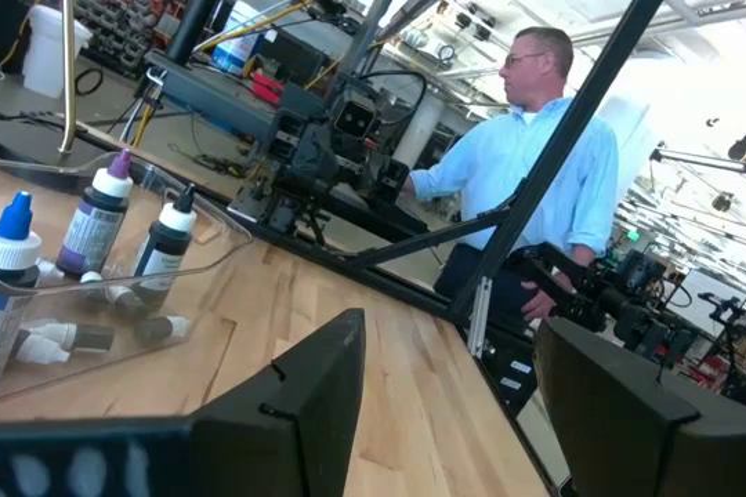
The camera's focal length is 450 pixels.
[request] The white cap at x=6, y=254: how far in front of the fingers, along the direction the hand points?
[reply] ~10.2 cm
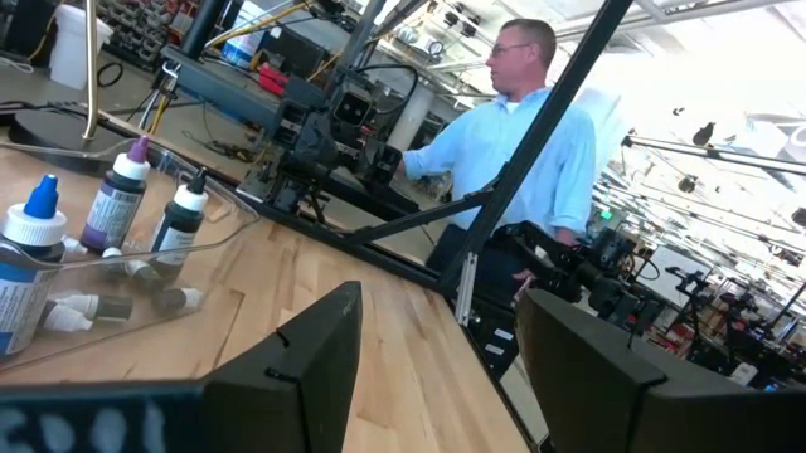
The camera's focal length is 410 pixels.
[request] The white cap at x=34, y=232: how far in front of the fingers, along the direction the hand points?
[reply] ~10.2 cm
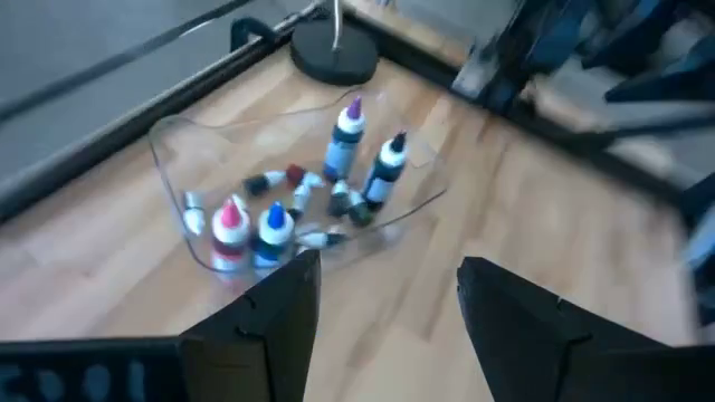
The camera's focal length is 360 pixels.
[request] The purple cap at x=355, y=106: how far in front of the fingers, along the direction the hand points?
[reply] ~30.6 cm
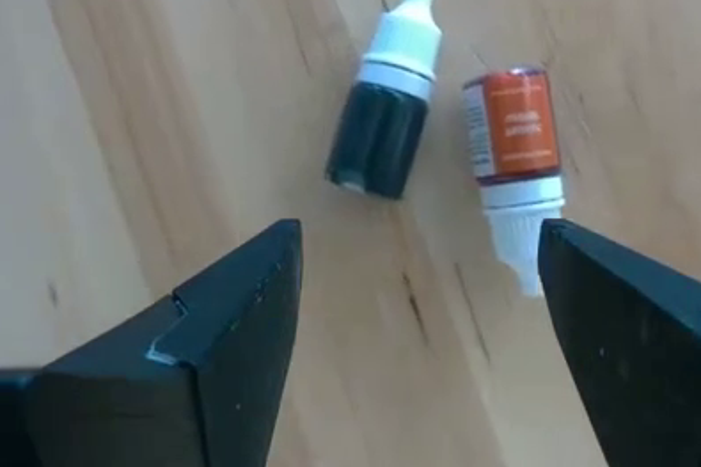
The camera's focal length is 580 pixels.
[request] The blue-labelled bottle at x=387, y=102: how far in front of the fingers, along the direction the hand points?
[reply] ~2.5 cm
